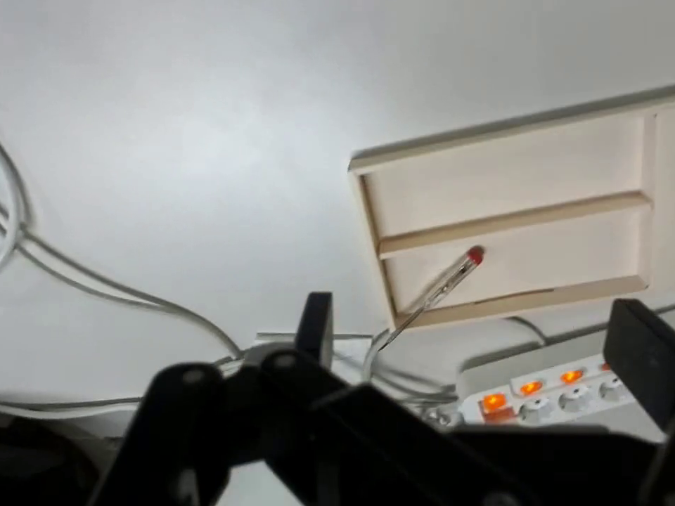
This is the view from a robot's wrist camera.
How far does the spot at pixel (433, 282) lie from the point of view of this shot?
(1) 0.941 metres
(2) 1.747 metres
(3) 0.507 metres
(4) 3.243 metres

(3)

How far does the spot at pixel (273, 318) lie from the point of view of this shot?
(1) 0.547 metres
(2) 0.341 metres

(1)

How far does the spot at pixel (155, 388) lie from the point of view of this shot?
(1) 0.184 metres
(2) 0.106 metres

(2)

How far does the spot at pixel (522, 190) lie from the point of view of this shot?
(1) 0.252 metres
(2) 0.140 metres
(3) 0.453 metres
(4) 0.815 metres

(3)

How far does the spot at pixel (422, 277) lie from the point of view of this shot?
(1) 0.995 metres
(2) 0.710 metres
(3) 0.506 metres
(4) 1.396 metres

(3)

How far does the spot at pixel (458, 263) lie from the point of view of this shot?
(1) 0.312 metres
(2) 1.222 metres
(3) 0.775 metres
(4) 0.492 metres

(4)

